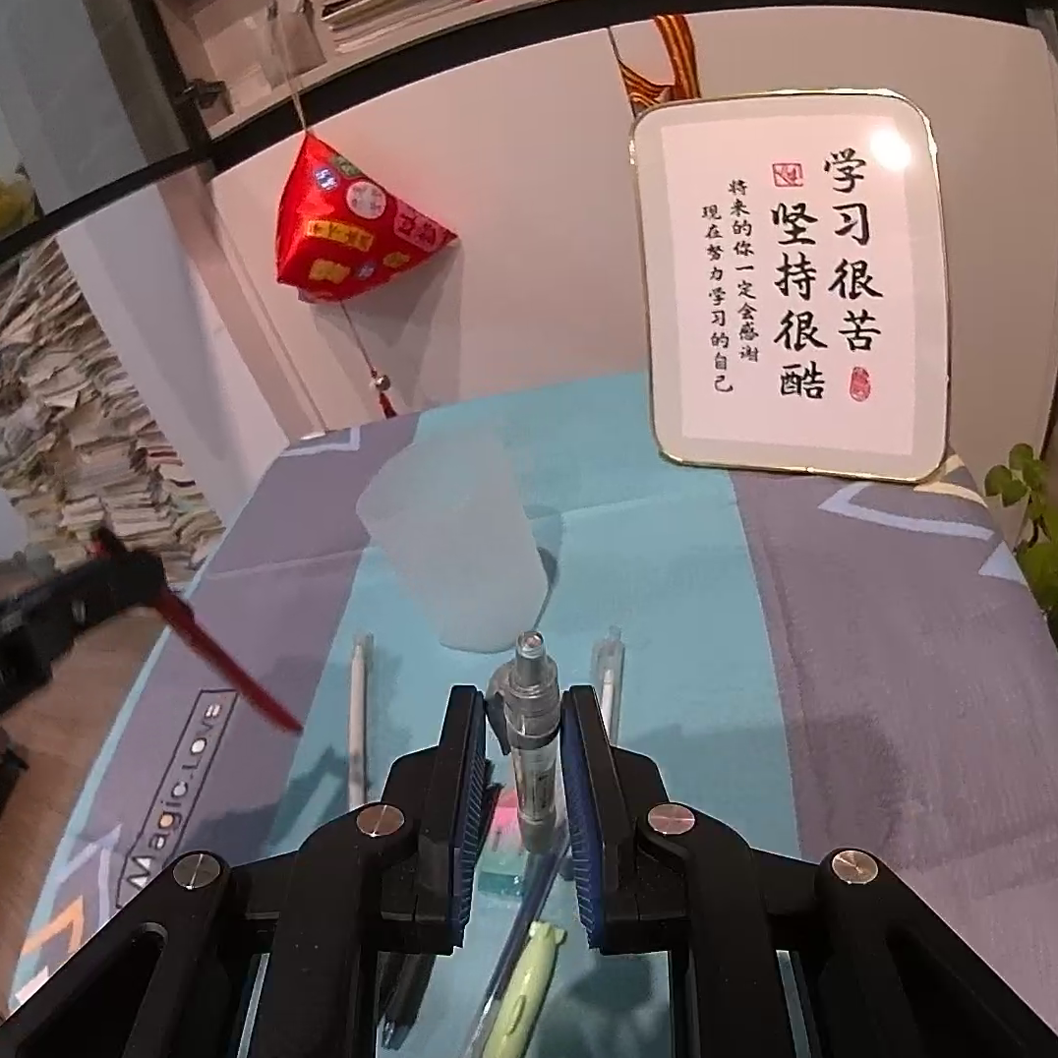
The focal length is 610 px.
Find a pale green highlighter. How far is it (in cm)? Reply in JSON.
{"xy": [526, 997], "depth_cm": 17.5}
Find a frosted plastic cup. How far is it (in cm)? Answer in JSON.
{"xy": [452, 545], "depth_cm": 26.9}
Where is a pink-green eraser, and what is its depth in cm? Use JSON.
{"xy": [501, 850], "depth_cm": 22.4}
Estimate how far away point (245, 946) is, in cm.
6.1
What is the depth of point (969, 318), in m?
0.554
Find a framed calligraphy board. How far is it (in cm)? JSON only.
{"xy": [796, 279], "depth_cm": 30.4}
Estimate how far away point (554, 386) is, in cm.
51.3
